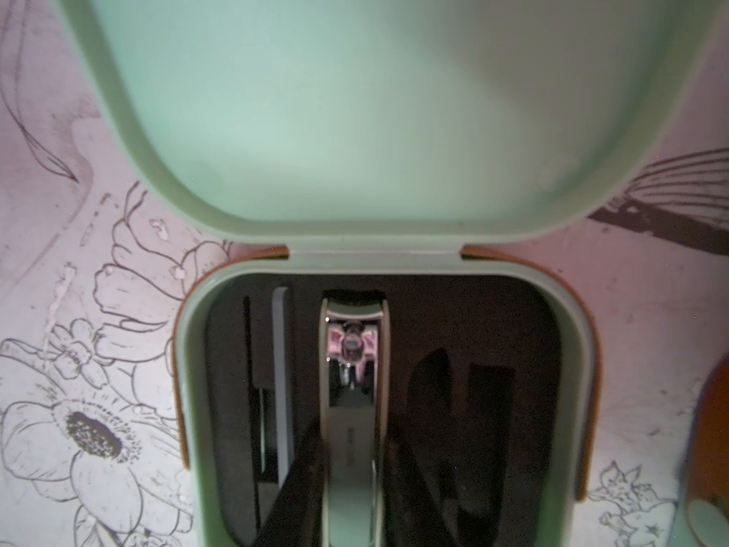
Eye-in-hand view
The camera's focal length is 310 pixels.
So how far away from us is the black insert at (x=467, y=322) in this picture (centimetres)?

about 9.0 cm

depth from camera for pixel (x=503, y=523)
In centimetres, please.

about 10.2 cm

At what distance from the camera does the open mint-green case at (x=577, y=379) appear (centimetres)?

about 8.8 cm

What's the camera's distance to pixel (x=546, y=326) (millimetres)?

about 89 mm

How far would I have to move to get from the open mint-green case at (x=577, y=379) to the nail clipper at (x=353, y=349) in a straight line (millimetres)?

about 62 mm

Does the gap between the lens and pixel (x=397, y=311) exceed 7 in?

no

